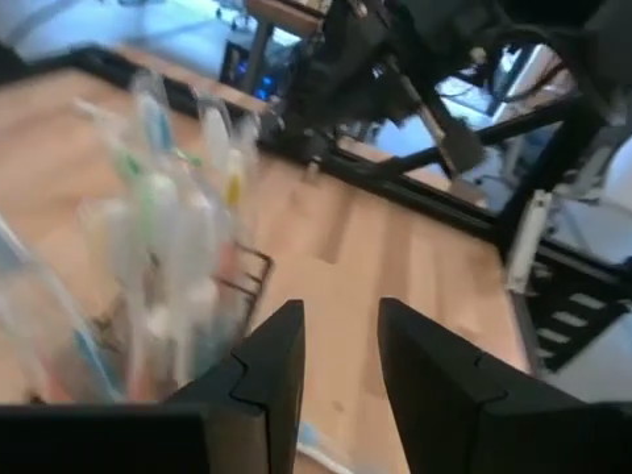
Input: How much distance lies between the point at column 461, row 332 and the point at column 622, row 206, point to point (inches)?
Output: about 173.4 inches
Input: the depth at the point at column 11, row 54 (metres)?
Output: about 0.565 metres
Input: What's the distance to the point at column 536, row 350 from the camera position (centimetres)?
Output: about 49.5 centimetres
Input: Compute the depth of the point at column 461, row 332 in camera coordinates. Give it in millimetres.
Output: about 476 millimetres
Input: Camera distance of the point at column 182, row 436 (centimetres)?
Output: about 3.4 centimetres
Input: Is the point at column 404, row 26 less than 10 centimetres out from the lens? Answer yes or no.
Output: no
